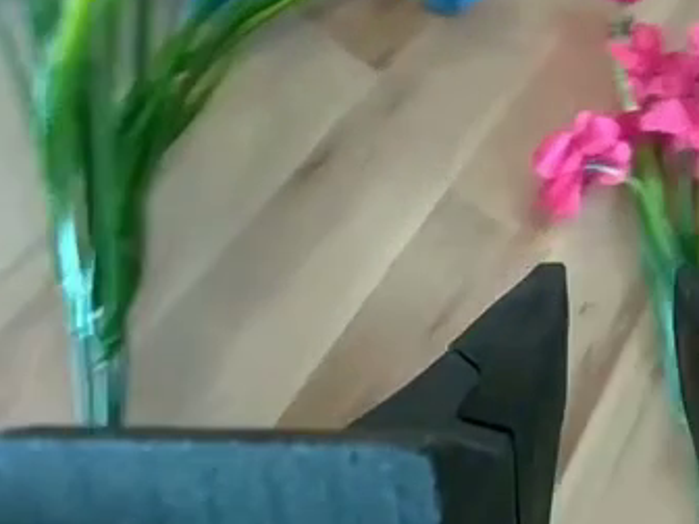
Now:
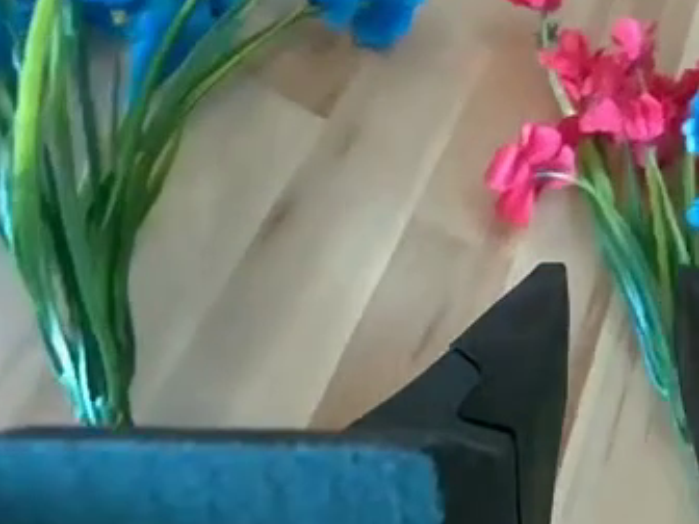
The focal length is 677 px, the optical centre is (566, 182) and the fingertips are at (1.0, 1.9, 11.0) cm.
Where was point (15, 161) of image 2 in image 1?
[58, 53]
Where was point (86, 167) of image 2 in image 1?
[129, 76]
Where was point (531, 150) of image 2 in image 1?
[585, 139]
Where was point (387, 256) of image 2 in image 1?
[418, 224]
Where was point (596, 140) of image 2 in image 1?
[654, 140]
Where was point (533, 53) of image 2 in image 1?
[603, 42]
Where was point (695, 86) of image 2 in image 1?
out of view
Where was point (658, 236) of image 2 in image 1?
out of view
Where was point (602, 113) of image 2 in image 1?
[666, 113]
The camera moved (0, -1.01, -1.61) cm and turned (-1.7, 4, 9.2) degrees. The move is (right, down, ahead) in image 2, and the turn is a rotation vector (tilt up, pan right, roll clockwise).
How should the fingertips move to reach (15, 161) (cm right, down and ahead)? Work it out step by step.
Same point in image 1: (58, 53)
Lens distortion: small
Without the rotation = (58, 53) rotated by (1.7, -4, -9.2) degrees = (-40, 116)
Shift in x = -40 - 15 = -55 px
Pixels from centre = -40 - 566 = -606 px
Depth = (focal length * move right - pixels from centre * move ahead) / shift = (677 * 0 - (-606) * (-1.61)) / (-55) = (0 - 975.66) / (-55) = -975.66 / (-55) = 17.7 cm
Right of the camera ≈ -14.6 cm
Down from the camera ≈ -0.6 cm
Offset = (right, down, depth) - fingertips = (-14.6, -0.6, 17.7) - (1.0, 1.9, 11.0) = (-15.6, -2.5, 6.7) cm
Is that point where the fingertips would close? no
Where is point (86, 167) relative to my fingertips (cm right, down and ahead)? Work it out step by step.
Same point in image 1: (129, 76)
Lens distortion: small
Without the rotation = (129, 76) rotated by (1.7, -4, -9.2) degrees = (43, 129)
Shift in x = 43 - 86 = -43 px
Pixels from centre = 43 - 566 = -523 px
Depth = (focal length * move right - pixels from centre * move ahead) / shift = (677 * 0 - (-523) * (-1.61)) / (-43) = (0 - 842.03) / (-43) = -842.03 / (-43) = 19.6 cm
Right of the camera ≈ -14.1 cm
Down from the camera ≈ -0.4 cm
Offset = (right, down, depth) - fingertips = (-14.1, -0.4, 19.6) - (1.0, 1.9, 11.0) = (-15.1, -2.3, 8.6) cm
Is that point where the fingertips would close? no
